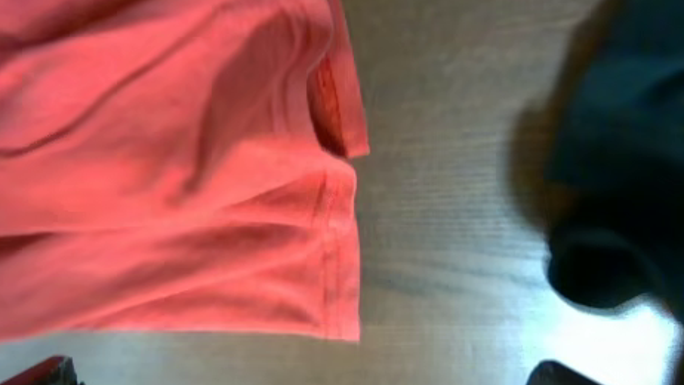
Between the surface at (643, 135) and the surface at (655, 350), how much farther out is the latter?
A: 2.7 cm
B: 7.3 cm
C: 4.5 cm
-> C
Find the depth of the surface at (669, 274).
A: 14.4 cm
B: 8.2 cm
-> A
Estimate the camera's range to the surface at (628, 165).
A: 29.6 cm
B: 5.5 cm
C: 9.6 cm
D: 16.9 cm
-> D
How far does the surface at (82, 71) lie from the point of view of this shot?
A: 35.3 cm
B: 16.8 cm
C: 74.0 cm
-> B
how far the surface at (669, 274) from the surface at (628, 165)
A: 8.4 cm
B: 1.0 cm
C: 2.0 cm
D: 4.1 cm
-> D
